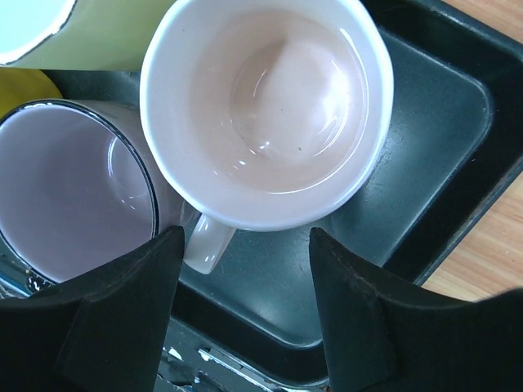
> camera to the black rectangular tray near (445,156) distance pls
No need to be exact. Reply in plain English.
The depth is 180 mm.
> camera to the surface at (369,62) distance pls
No need to be exact. Reply in plain English.
The depth is 100 mm.
> camera to the purple cup near (66,197) distance pls
No need to be exact. Reply in plain English.
The depth is 171 mm.
> camera to the surface at (259,203) distance pls
No need to be exact. Reply in plain English.
The depth is 129 mm.
> camera to the surface at (92,230) distance pls
No need to be exact. Reply in plain English.
The depth is 176 mm.
